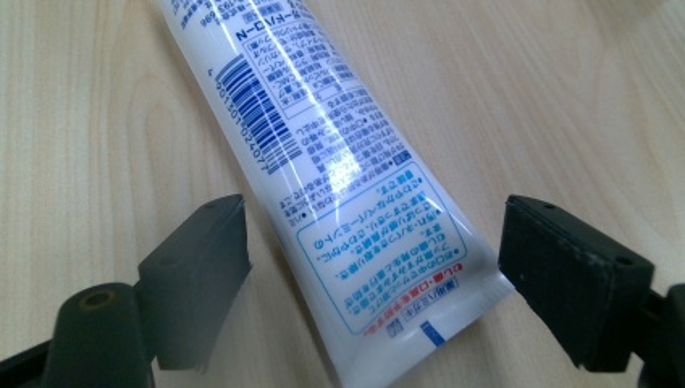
The estimated depth of the surface at 344,41 from the camera is 141 mm.
The estimated depth of the surface at 41,28 from the camera is 128 mm.
Seen from the camera, the surface at 601,185 lies at a depth of 132 mm.
